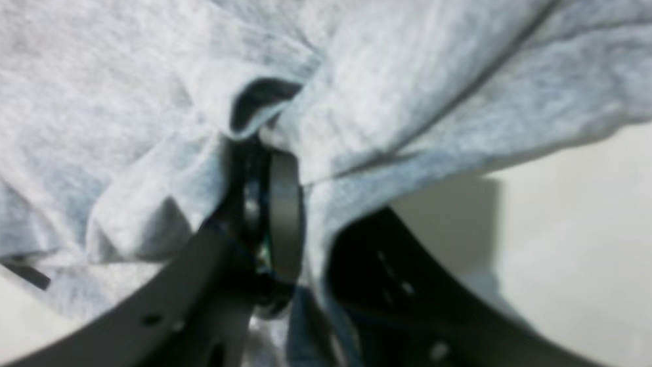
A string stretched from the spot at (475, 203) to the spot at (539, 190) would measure 17 millimetres.
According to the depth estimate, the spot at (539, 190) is 101 millimetres from the camera.
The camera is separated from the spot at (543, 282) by 107 millimetres.
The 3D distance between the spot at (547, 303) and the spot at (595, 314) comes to 13 millimetres.
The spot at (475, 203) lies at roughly 107 millimetres from the camera.
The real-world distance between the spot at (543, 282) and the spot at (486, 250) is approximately 19 millimetres.
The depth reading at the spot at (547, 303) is 108 millimetres.
